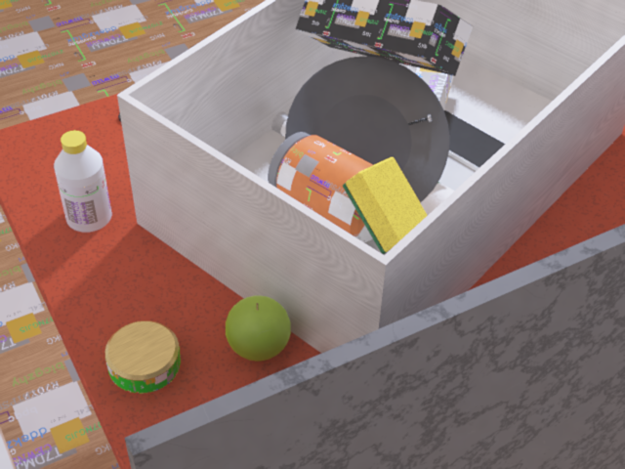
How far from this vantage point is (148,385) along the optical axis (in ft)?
3.78

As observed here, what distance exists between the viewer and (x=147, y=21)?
9.239 feet

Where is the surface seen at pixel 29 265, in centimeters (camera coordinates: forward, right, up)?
(130.3, -36.6, -4.0)

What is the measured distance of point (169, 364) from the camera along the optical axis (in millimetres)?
1154

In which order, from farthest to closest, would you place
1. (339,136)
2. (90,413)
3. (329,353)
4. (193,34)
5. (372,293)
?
(193,34) > (90,413) > (339,136) > (372,293) > (329,353)

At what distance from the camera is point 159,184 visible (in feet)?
4.08

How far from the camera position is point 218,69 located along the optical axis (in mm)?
1304

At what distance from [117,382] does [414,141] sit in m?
0.48

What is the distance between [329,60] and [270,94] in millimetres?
132

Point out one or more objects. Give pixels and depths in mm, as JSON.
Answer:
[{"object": "bottle", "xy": [82, 184], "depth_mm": 1272}, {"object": "plate", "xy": [376, 116], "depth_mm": 1308}]

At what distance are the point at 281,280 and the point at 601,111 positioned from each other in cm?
50.6

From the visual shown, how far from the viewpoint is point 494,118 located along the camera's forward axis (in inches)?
59.25

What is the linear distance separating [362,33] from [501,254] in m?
0.34

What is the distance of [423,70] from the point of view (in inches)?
56.36

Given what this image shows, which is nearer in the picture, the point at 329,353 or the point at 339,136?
the point at 329,353

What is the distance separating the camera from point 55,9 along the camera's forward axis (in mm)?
2848

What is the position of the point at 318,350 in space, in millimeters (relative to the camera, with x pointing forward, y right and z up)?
(1211, 8, -139)

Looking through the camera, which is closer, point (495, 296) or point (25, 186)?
point (495, 296)
